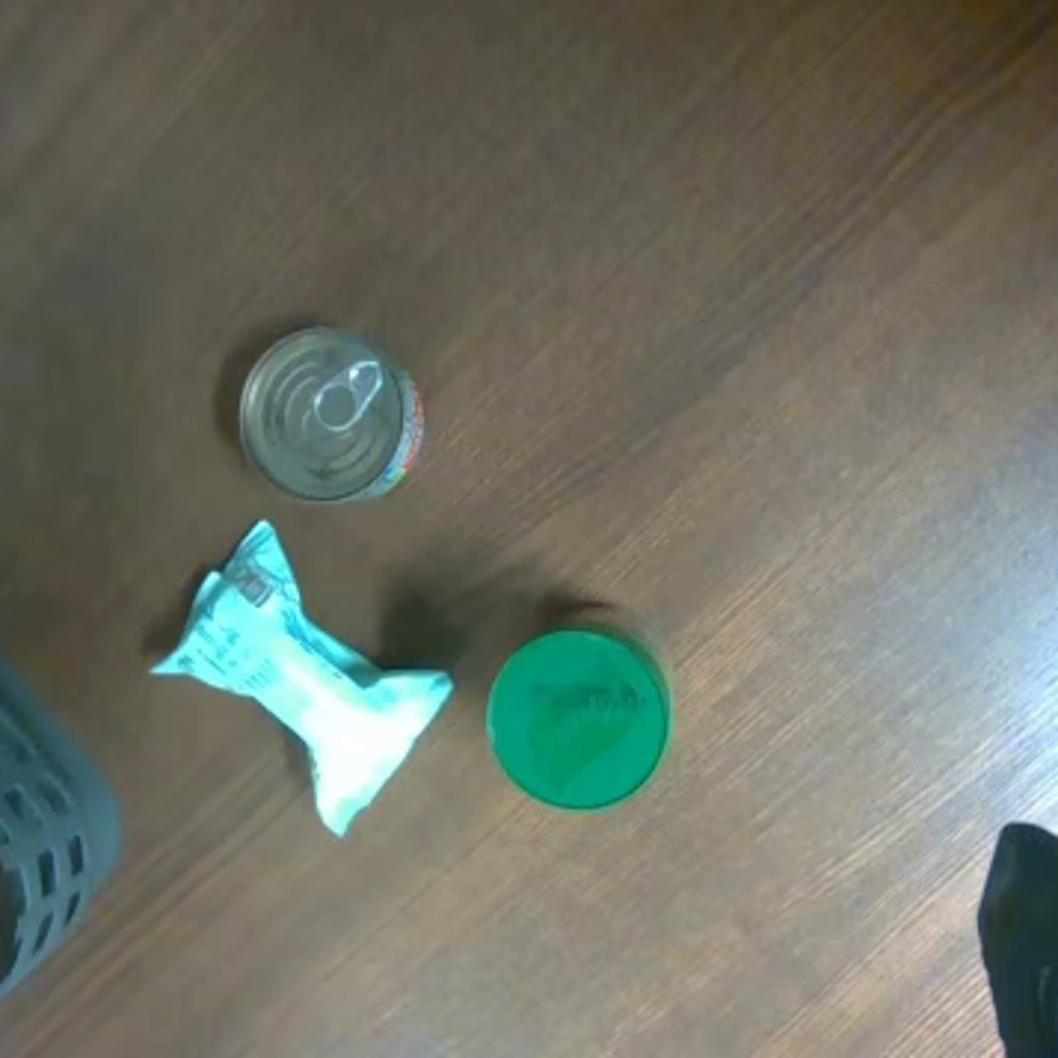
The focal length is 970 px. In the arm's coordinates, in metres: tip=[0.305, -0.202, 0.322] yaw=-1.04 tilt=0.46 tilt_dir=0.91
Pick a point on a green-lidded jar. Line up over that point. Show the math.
Green-lidded jar: at (579, 691)
Where the gripper would land: (643, 600)
Offset right in the image ≈ -0.019 m
Offset up in the image ≈ -0.027 m
Image right, in the arm's axes = (cos(yaw), sin(yaw)) = (cos(-1.04), sin(-1.04)) = (0.506, -0.862)
Image up, in the arm's axes = (-sin(yaw), cos(yaw)) = (0.862, 0.506)
Move = offset right × image right + offset up × image up = -0.019 × (0.506, -0.862) + (-0.027) × (0.862, 0.506) = (-0.033, 0.003) m
Target = tip + move = (0.305, -0.202) + (-0.033, 0.003) = (0.272, -0.199) m
Distance to move = √((-0.033)² + 0.003²) = 0.033 m
Lined up already (within 0.02 m)? 0.033 ≥ 0.02, so no
